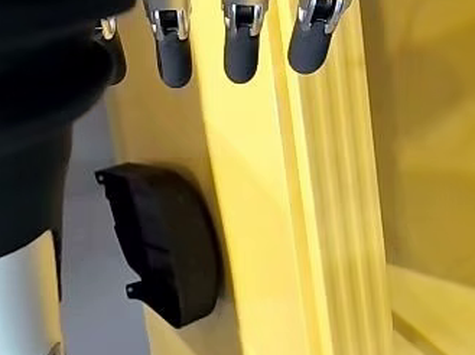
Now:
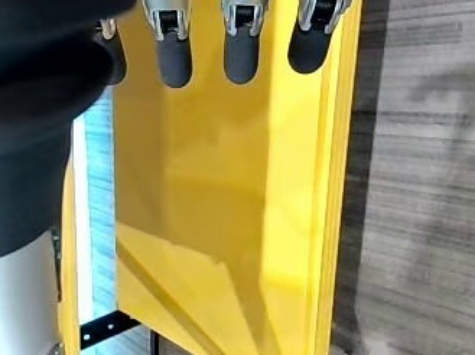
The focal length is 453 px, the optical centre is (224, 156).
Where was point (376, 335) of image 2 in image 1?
out of view
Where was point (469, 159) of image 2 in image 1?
out of view
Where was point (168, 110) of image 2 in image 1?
[396, 118]
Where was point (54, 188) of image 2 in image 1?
on the gripper
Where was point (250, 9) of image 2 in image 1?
on the gripper
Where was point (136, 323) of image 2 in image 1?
out of view
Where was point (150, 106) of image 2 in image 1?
[373, 117]
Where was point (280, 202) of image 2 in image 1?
out of view
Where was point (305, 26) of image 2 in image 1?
on the gripper
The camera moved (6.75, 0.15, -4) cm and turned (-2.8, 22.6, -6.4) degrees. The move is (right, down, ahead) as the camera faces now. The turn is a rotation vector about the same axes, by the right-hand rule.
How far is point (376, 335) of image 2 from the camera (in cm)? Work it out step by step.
Match in image 1: out of view, so can't triangulate
Estimated depth ~ 67.9 cm
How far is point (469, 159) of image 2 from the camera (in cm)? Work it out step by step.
Match in image 1: out of view, so can't triangulate
Estimated depth ~ 56.8 cm
